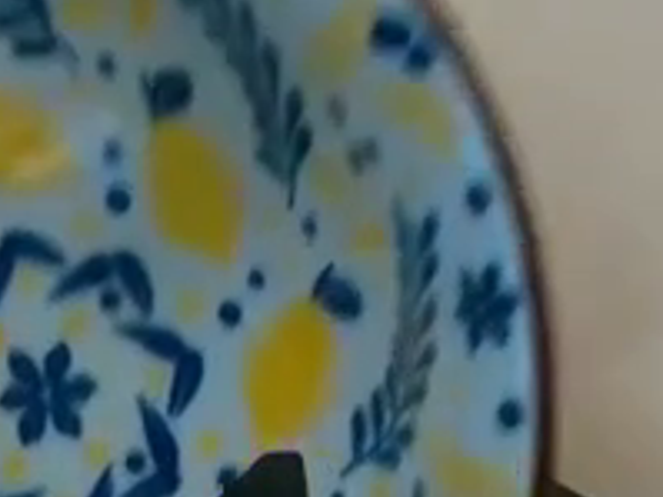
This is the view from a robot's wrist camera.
[request] Taking the spot at (448, 211) as the reference, how far behind it is the spot at (74, 91) in depth? In mm, please. Number only.
[reply] 28
[request] How far do you reckon the spot at (628, 478) is from the spot at (104, 175)? In mm, please. Number only.
[reply] 78
[request] The spot at (374, 75) is how far from the spot at (161, 478)? In mm, please. Number only.
[reply] 61
[request] Check whether the distance from the camera to the spot at (628, 478) exceeds 200 mm. Answer yes or no.
[reply] No.
[request] What's farther from the viewpoint: the spot at (374, 75) or the spot at (104, 175)?
[reply] spot at (104, 175)
[request] Please compute the straight-line distance between the spot at (511, 38) and the spot at (74, 91). In mm, please. Number only.
[reply] 59
[request] How far into the scene is the spot at (511, 38), counting from the camera? In mm, please. Number only.
[reply] 149
